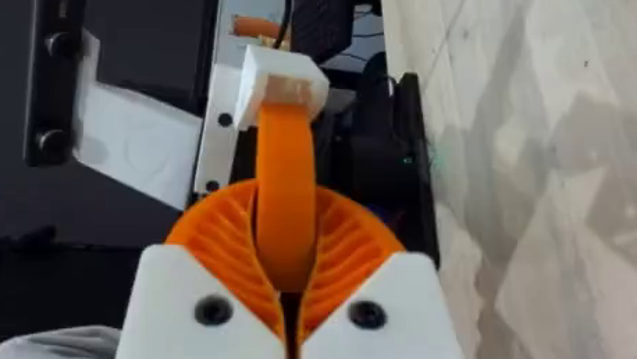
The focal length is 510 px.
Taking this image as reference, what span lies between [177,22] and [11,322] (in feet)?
4.917

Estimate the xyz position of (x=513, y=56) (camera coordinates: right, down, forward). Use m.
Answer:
(0.126, -0.080, 0.341)

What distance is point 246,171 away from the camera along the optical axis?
0.954 feet

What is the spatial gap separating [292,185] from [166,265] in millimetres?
49

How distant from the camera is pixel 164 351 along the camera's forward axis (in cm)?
12.4

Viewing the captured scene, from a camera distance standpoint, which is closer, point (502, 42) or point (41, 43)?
point (41, 43)

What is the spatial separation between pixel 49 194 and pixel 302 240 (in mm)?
2098

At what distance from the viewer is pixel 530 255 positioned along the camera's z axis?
12.10 inches

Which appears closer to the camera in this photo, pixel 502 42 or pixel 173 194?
pixel 173 194

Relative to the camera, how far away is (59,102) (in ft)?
1.039

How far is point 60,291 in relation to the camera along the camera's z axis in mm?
1640

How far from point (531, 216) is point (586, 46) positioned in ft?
0.321

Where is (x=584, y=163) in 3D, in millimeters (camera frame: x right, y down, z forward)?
(135, -8, 271)

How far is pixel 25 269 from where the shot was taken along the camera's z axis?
1634mm

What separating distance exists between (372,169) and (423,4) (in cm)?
18.0

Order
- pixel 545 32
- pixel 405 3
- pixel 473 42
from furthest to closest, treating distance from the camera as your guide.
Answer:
pixel 405 3, pixel 473 42, pixel 545 32

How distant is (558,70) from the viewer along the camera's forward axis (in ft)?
0.979

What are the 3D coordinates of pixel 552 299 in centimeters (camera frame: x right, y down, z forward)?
(12.6, 6.5, 28.5)

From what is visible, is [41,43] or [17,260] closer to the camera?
[41,43]

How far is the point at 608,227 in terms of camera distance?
0.830 feet

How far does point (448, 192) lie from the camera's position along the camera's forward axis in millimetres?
415

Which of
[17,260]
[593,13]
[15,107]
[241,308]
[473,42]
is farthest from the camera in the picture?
[15,107]

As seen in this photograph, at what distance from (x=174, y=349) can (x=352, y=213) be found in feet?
0.245
